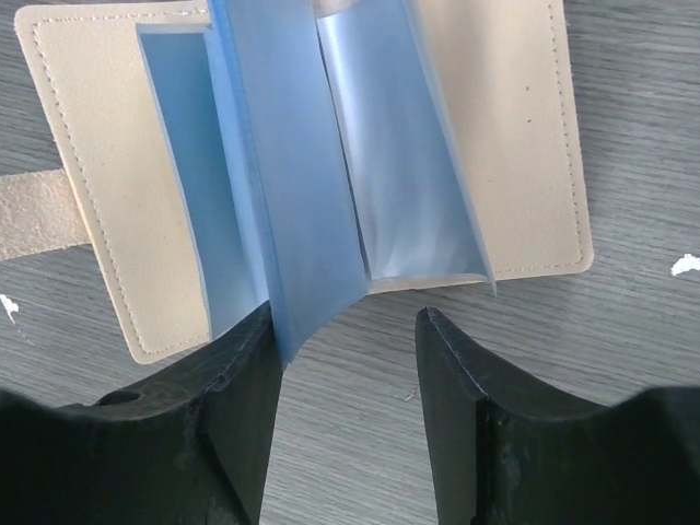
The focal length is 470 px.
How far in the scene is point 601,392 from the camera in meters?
0.164

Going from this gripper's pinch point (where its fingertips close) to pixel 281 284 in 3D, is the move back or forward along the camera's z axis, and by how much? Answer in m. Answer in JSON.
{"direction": "back", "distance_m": 0.023}

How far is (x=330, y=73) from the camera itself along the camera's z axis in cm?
13.3

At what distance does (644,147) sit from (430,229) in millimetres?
70

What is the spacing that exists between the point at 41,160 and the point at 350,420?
0.169 metres

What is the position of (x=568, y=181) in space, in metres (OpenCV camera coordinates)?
(0.066, -0.024, 0.140)

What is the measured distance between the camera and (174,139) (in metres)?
0.131

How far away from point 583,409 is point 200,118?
11.8 cm

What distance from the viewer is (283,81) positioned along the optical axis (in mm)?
123

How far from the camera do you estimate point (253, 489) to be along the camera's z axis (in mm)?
108

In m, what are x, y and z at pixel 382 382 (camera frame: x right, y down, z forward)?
(0.013, 0.047, 0.185)

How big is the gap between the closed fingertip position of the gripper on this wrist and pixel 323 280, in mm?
18

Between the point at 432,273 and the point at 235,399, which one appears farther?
the point at 432,273

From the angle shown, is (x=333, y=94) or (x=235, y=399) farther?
(x=333, y=94)

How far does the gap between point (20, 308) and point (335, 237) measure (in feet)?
0.570

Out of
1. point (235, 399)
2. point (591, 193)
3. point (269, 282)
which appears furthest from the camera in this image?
point (591, 193)

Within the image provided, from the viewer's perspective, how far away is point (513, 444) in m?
0.059

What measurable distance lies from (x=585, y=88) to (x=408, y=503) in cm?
17.0

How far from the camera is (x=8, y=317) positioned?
0.743ft

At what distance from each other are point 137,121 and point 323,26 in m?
0.057

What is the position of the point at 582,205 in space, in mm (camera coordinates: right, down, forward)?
(70, -17, 141)

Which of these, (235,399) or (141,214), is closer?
(235,399)

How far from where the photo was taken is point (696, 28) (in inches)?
5.19

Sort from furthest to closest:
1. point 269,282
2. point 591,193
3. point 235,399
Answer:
point 591,193 > point 269,282 > point 235,399

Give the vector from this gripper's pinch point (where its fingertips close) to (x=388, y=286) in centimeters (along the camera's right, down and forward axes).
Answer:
(1.3, -1.0, 0.2)

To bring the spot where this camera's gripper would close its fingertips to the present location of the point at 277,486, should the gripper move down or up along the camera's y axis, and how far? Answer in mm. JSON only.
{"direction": "down", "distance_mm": 83}

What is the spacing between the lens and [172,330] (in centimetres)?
14.7
